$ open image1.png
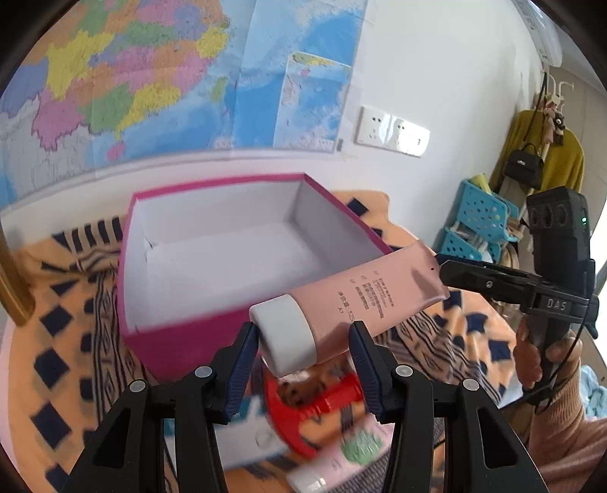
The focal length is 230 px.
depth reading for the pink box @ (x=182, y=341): 16.1 cm.
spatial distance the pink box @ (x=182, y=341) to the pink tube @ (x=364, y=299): 14.1 cm.
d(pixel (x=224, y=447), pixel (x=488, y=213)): 96.5 cm.
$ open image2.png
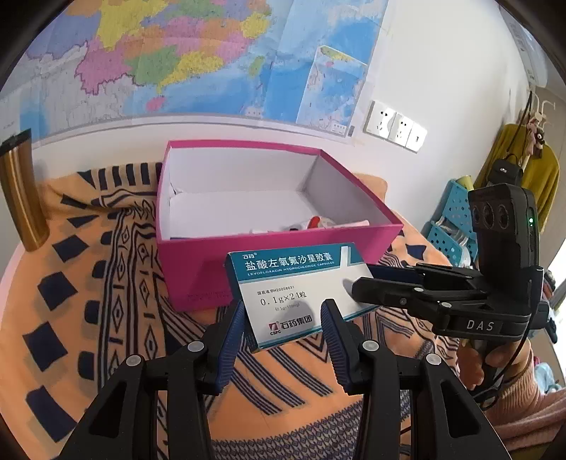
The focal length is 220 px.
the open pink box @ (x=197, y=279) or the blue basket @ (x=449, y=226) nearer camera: The open pink box.
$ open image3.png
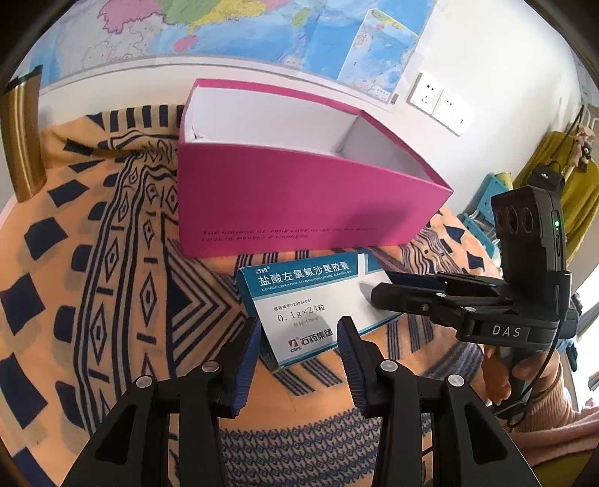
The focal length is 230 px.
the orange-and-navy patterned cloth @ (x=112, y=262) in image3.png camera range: 15.0 cm.
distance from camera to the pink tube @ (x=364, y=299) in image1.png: 13.7 cm.
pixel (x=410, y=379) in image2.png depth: 6.2 cm.
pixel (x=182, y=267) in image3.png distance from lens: 17.3 cm.
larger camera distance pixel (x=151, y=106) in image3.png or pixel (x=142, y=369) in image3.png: Pixel (x=151, y=106) in image3.png.
